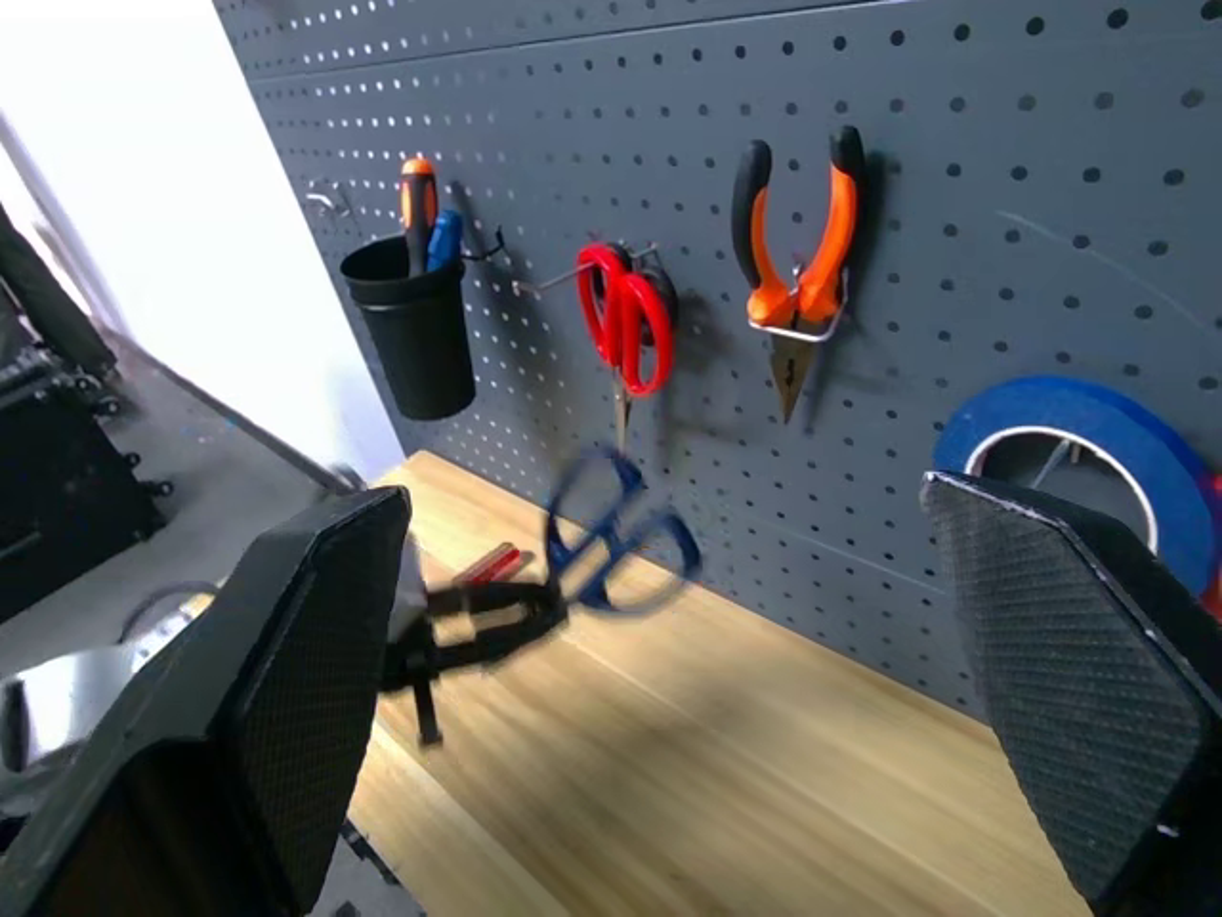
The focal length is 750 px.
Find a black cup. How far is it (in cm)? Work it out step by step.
Pixel: (413, 314)
Endpoints: (375, 344), (463, 307)
Apparent span = sqrt((463 - 375)^2 + (344 - 307)^2) = 95 px
Actual span ≈ 6.8 cm
Depth = focal length * actual span / apparent span = 750 * 6.8 / 95 = 53.7 cm
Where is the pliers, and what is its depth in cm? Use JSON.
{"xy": [778, 310], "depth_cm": 34.3}
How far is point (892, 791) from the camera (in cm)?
43.3
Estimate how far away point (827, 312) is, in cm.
34.4
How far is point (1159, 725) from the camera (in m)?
0.062
